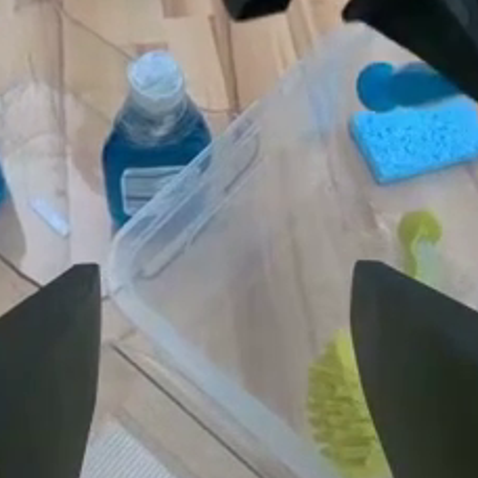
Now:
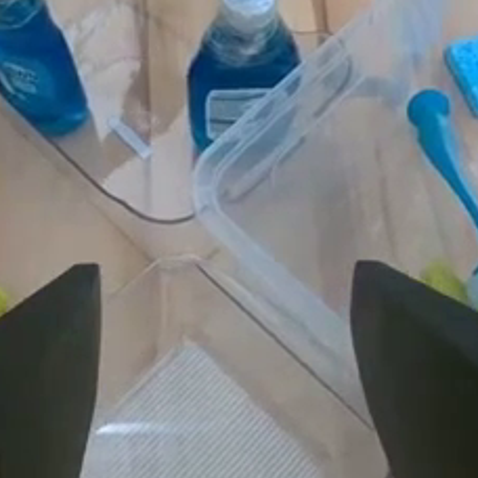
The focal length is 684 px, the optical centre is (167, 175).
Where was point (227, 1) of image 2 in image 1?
[136, 86]
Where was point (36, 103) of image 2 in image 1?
out of view
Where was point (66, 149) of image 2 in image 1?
out of view
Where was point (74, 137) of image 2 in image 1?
out of view
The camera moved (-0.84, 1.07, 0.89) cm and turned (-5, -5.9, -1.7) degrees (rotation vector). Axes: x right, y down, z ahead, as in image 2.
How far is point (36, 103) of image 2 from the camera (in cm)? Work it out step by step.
In image 1: out of view, so can't triangulate
Depth ≈ 48.4 cm
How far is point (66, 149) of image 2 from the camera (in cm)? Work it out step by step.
In image 1: out of view, so can't triangulate
Depth ≈ 51.6 cm
